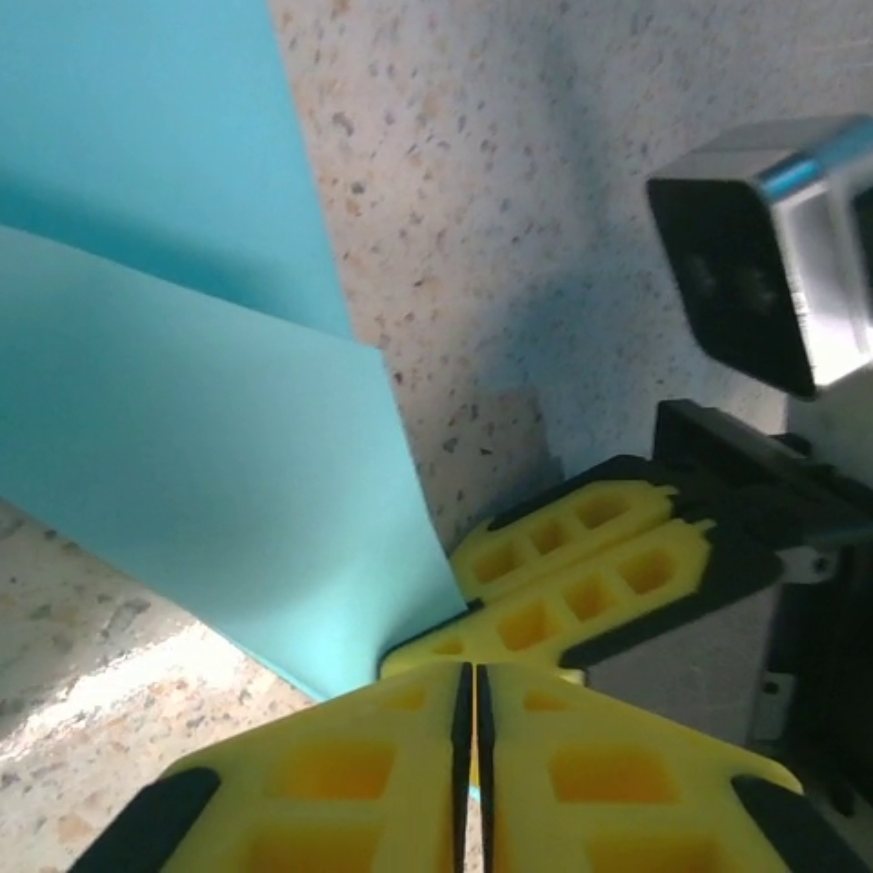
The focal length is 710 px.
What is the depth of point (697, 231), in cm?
12.7
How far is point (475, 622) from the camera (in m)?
0.128
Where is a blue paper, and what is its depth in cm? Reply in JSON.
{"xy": [208, 441], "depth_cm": 10.2}
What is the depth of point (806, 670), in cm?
13.4
